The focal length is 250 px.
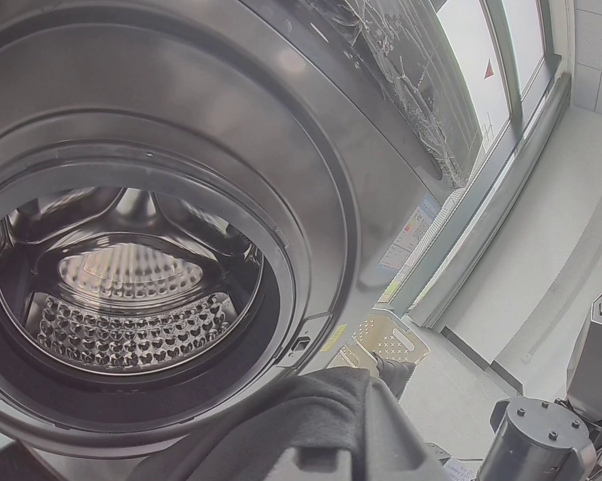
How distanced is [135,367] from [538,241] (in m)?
2.43

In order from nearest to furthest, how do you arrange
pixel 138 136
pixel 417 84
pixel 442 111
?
pixel 138 136
pixel 417 84
pixel 442 111

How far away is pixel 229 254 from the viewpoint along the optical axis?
1.846 feet

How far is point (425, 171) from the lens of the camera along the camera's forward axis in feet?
0.78

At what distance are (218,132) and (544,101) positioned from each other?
255.5cm

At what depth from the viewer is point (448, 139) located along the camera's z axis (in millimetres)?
217

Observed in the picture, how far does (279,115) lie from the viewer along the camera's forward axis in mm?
147

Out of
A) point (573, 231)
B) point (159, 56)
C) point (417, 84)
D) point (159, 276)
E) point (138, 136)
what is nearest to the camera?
point (159, 56)

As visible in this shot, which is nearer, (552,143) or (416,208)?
(416,208)

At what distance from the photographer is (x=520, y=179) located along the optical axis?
1.49 meters

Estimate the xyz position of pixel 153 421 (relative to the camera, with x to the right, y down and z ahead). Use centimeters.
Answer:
(-19.3, 21.7, 24.5)

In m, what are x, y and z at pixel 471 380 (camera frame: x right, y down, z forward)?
(1.252, 1.085, 1.410)

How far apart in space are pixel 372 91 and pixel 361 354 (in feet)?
1.97

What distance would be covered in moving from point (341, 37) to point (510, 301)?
2.32 metres

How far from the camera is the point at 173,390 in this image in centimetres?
29.1

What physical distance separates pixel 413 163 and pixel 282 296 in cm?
18.7

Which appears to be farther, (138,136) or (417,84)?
(417,84)

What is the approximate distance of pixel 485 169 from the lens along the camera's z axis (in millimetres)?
1507

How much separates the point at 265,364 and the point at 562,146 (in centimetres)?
261.6

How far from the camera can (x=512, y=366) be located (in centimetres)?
158.6

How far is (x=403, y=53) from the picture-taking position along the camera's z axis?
5.71 inches

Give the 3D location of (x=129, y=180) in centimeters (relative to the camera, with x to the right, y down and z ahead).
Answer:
(-9.7, -3.3, 12.6)

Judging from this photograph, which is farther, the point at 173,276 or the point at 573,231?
the point at 573,231
